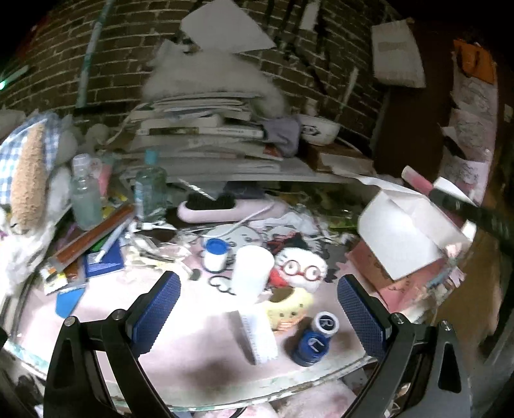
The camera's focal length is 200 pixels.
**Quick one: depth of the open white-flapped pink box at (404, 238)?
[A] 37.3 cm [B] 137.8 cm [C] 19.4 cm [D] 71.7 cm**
[C] 19.4 cm

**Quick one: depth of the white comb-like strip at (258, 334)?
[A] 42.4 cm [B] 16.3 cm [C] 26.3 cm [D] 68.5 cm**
[B] 16.3 cm

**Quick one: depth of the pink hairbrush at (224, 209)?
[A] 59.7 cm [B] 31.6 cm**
[B] 31.6 cm

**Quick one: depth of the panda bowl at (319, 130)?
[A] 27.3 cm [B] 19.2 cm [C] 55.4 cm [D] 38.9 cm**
[D] 38.9 cm

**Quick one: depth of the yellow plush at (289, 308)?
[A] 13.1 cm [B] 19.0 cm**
[B] 19.0 cm

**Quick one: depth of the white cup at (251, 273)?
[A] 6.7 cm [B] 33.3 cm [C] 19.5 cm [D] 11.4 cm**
[C] 19.5 cm

